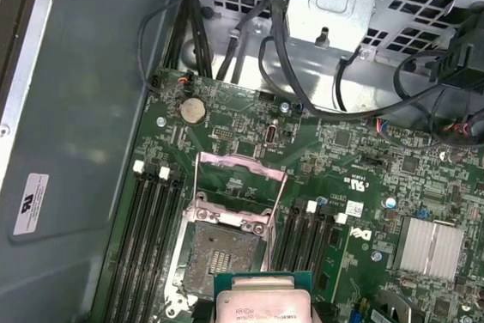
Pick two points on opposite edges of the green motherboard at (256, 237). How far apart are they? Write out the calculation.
Actual size ~ 29.8 cm
Edge pixels: (119, 204), (479, 292)
Size in pixels = sqrt((479 - 119)**2 + (292 - 204)**2) = 371 px
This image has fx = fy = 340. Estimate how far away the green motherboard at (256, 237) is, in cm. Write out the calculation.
Depth = focal length * actual size / size in pixels = 340 * 29.8 / 371 = 27.3 cm
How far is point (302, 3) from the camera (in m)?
0.196
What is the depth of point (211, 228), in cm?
26.8
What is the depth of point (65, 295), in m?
0.230
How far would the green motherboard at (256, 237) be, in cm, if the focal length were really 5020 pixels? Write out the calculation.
Depth = focal length * actual size / size in pixels = 5020 * 29.8 / 371 = 403.2 cm
